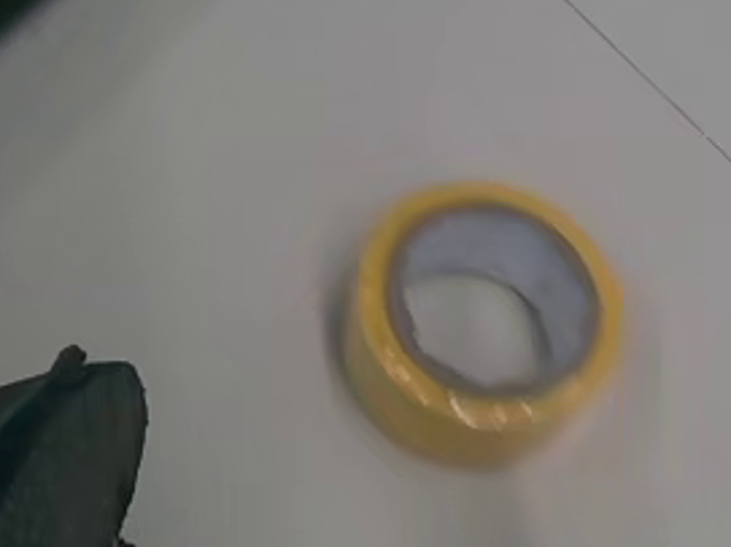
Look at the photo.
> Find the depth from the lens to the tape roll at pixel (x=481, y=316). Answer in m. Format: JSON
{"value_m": 0.160}
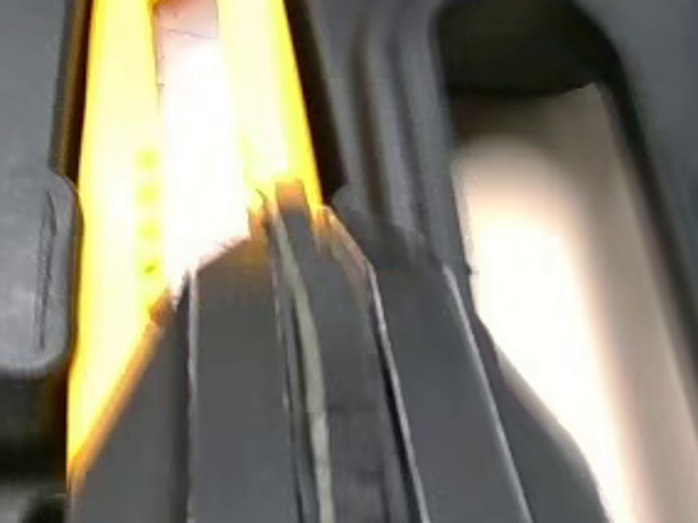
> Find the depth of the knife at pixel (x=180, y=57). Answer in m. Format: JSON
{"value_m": 0.108}
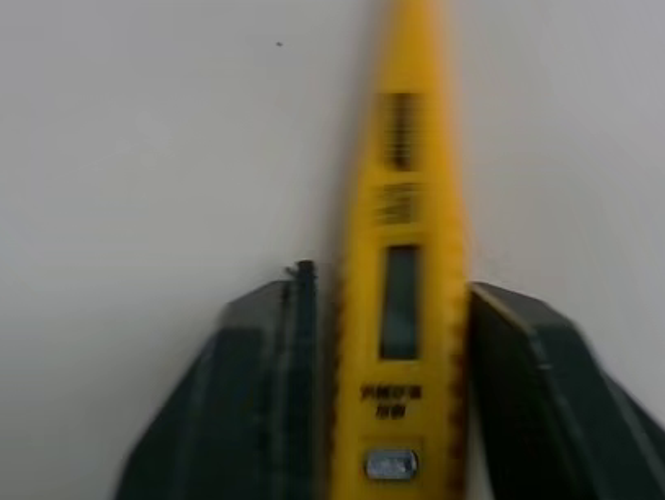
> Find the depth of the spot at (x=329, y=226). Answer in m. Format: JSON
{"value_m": 0.098}
